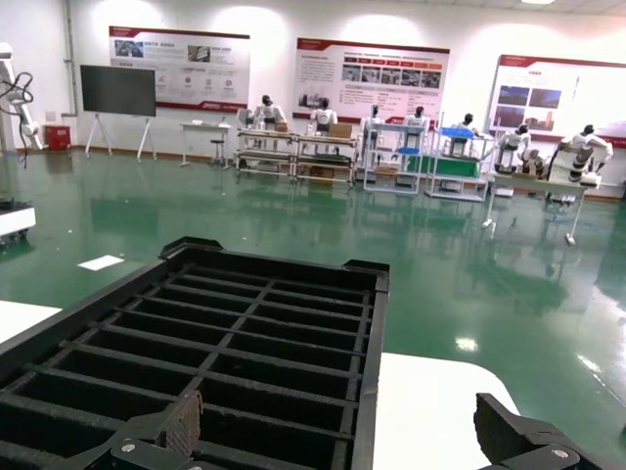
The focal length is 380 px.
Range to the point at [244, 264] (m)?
0.59
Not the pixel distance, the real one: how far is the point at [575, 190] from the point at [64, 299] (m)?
5.07
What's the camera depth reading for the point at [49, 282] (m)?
2.40
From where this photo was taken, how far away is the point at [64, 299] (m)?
2.21
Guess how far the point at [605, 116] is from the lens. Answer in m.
8.26
